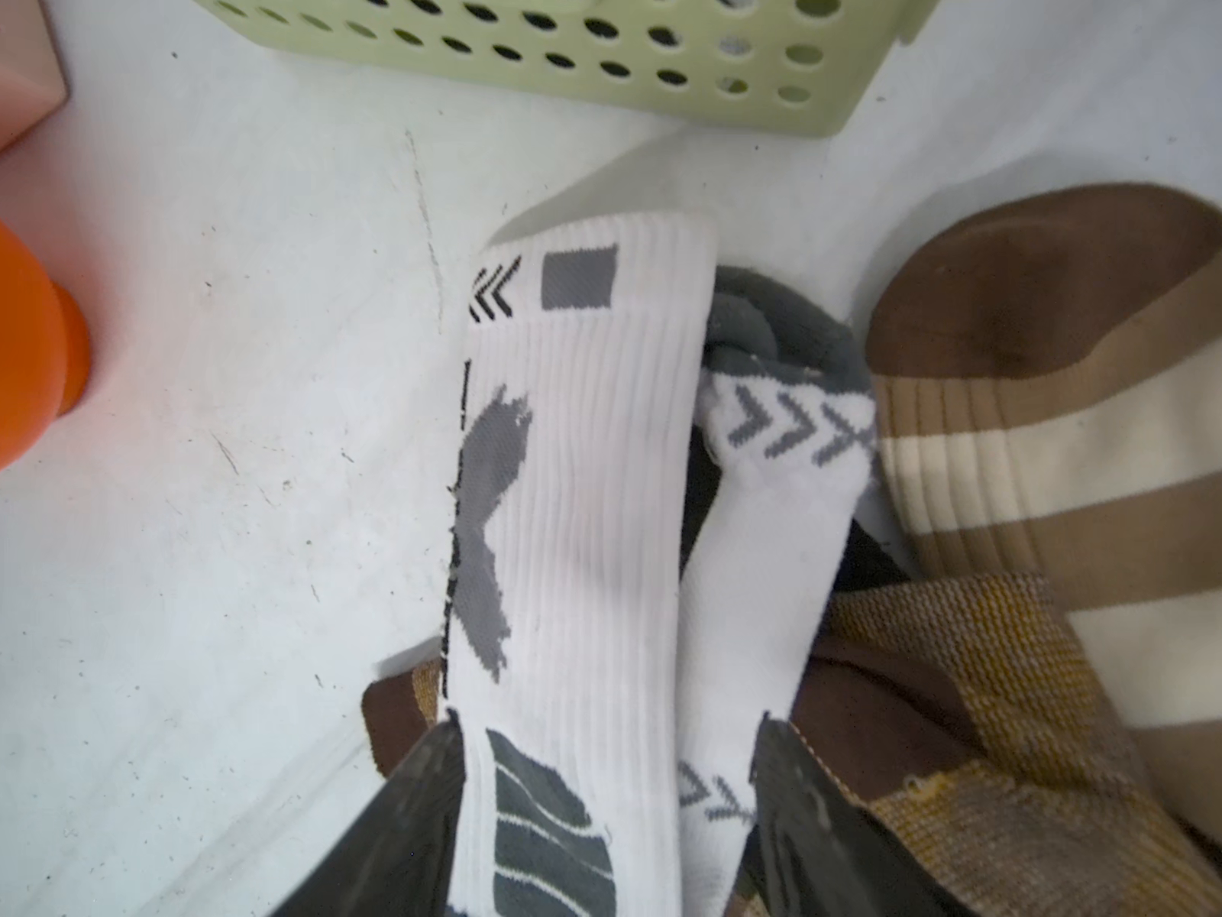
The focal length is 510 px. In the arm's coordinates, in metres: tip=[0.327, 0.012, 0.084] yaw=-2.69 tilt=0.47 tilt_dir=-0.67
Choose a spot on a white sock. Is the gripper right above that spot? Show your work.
White sock: at (590, 297)
Spot straight below the gripper: (634, 685)
Error right in the image ~ -0.016 m
Error up in the image ~ 0.089 m
Image right, in the arm's axes = (cos(yaw), sin(yaw)) = (cos(-2.69), sin(-2.69)) = (-0.900, -0.436)
Image up, in the arm's axes = (-sin(yaw), cos(yaw)) = (0.436, -0.900)
Move = error right * image right + error up * image up = -0.016 * (-0.900, -0.436) + 0.089 * (0.436, -0.900) = (0.053, -0.073) m
New position = tip + move = (0.327, 0.012) + (0.053, -0.073) = (0.380, -0.061) m
Distance to move = sqrt(0.053**2 + (-0.073)**2) = 0.090 m
Lined up (within 0.02 m)? 0.090 >= 0.02, so no
